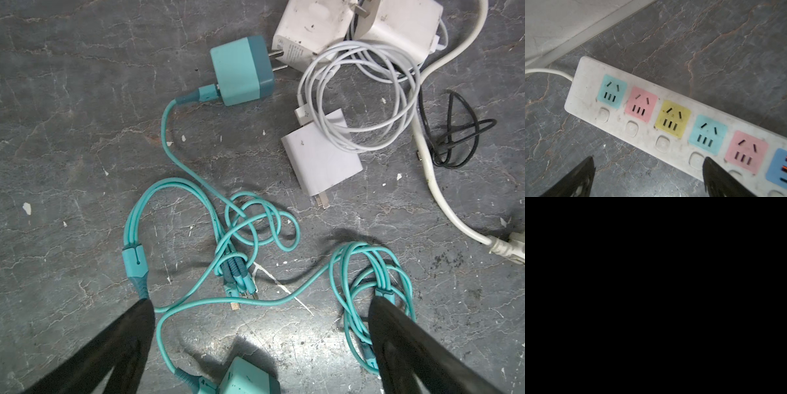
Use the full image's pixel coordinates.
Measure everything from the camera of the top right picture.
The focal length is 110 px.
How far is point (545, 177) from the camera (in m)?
0.19
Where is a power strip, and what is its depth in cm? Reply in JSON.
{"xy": [648, 126], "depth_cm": 14.0}
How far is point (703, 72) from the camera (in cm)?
15.5
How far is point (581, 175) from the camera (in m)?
0.08
